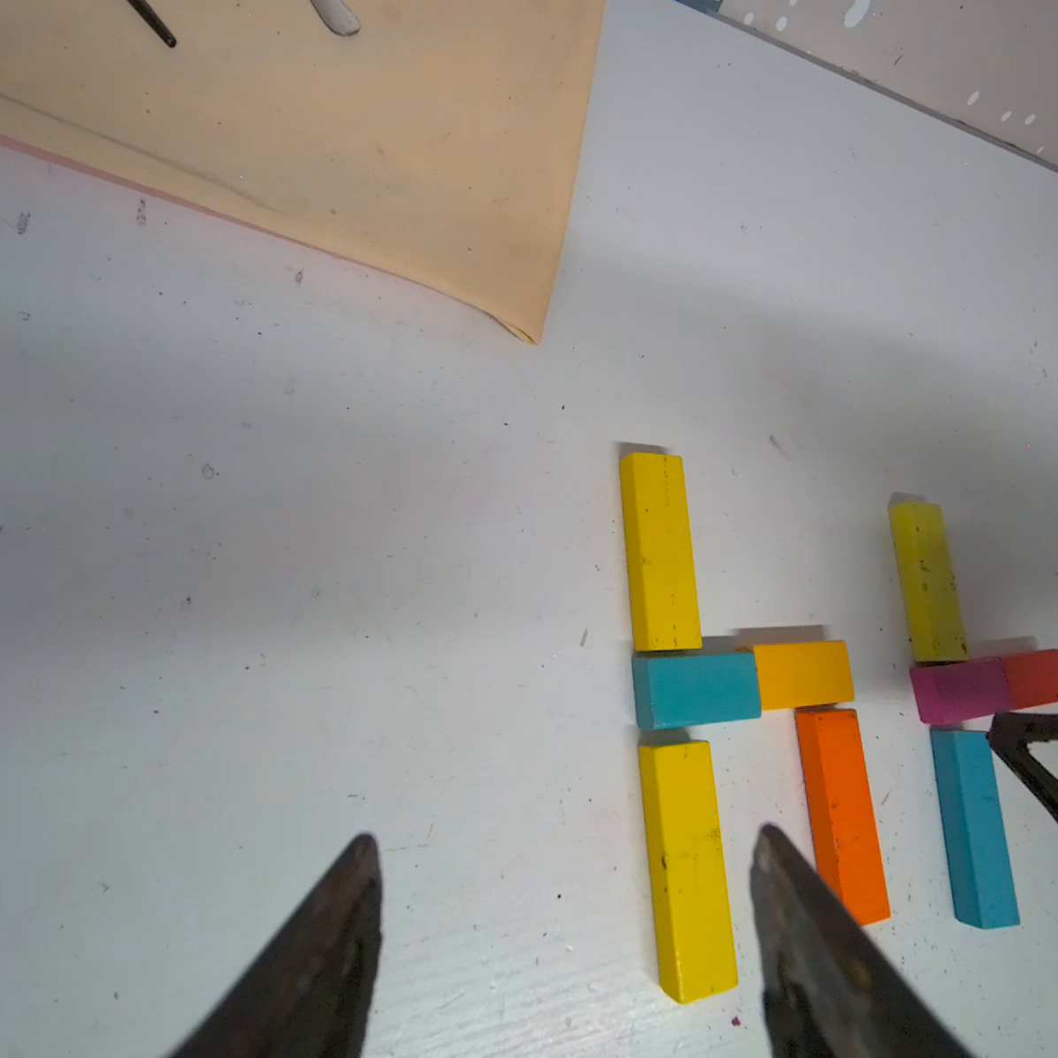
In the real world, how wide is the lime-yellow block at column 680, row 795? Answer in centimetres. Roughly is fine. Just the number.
3
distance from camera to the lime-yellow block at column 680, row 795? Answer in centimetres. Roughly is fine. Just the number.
26
